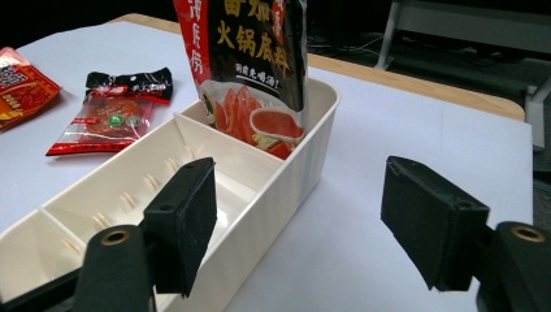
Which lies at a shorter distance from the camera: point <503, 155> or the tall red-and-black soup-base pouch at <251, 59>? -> The tall red-and-black soup-base pouch at <251, 59>.
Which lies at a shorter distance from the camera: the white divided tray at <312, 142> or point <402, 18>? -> The white divided tray at <312, 142>.
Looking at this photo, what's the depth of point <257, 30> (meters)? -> Approximately 0.175 meters.
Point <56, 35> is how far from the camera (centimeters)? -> Approximately 54.0 centimeters.
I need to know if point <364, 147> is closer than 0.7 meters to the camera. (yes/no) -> Yes.
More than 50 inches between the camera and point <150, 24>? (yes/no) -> No.
